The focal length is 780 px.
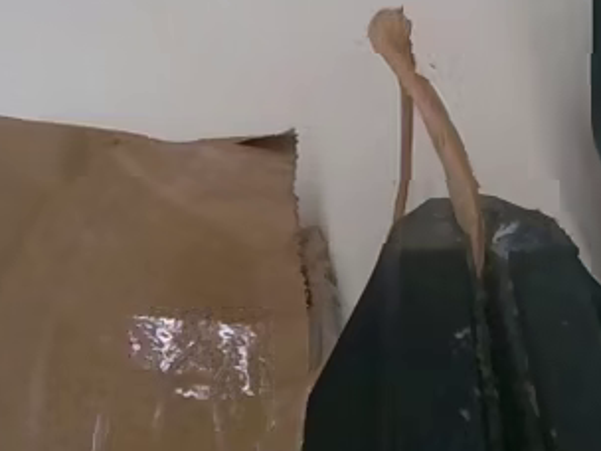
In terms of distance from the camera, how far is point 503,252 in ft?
0.243

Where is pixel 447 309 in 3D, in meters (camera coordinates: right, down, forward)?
(0.013, 0.007, 0.069)

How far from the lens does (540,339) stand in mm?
64

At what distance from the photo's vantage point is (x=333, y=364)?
0.232 ft

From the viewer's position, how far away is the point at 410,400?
6.1 centimetres

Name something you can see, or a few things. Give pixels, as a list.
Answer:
- thin tan twine handle (435, 125)

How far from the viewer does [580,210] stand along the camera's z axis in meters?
0.196

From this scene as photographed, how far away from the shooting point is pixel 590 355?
6.3 centimetres

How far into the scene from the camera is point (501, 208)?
0.081m

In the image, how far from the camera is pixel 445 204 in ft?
0.285

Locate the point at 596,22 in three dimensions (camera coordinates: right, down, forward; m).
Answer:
(0.058, -0.040, 0.145)
